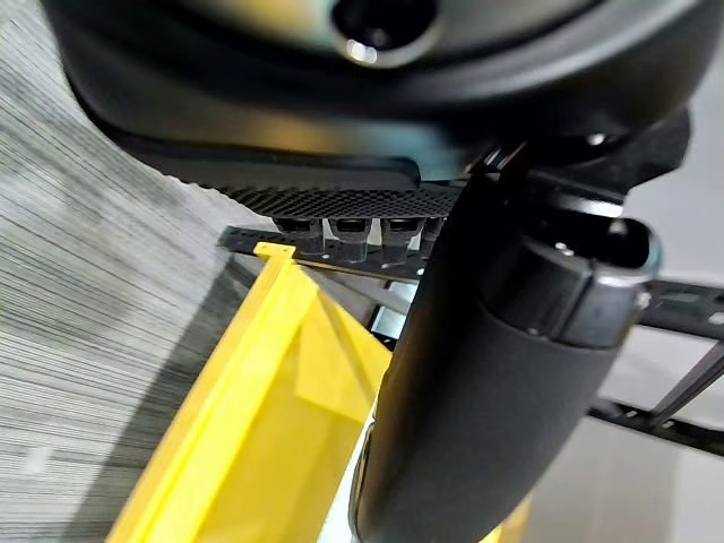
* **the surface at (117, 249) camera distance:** 0.53 metres
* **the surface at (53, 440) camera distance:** 0.50 metres
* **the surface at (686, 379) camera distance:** 0.45 metres
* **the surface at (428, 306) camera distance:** 0.06 metres
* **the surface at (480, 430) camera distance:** 0.06 metres
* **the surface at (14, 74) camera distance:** 0.40 metres
